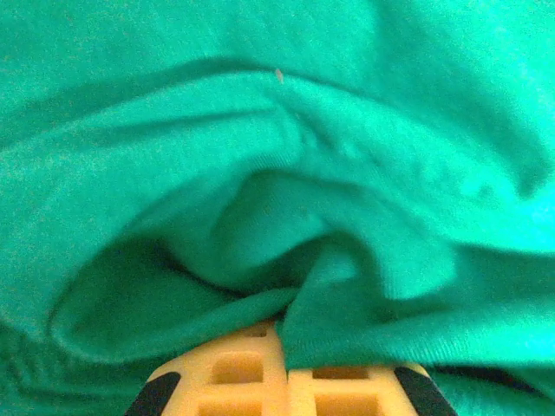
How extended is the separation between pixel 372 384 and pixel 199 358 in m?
0.03

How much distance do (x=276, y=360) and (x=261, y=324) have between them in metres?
0.02

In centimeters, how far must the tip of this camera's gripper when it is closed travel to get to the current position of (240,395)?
3.6

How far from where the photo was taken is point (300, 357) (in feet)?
0.22

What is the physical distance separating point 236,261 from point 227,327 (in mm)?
19

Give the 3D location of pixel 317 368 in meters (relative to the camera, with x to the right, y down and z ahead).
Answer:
(0.007, 0.032, 0.067)

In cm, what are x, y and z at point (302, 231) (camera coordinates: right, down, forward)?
(0.6, 0.6, 9.1)

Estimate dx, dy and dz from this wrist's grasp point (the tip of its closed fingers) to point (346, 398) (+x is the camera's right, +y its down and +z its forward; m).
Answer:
(0.010, -0.001, -0.035)

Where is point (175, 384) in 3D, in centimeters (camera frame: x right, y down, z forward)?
(-1.9, 3.2, 6.0)

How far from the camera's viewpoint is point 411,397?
5.5 cm

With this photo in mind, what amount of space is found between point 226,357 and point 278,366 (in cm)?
1.2

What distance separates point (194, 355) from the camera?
70mm

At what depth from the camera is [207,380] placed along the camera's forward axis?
6.3 cm

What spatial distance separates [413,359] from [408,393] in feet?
0.03

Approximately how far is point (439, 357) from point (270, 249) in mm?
46

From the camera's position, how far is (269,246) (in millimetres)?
91

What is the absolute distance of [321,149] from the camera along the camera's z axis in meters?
0.10

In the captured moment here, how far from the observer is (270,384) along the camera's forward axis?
0.06 meters

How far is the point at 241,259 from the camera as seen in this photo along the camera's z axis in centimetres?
9.3

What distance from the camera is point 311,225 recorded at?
3.57 inches
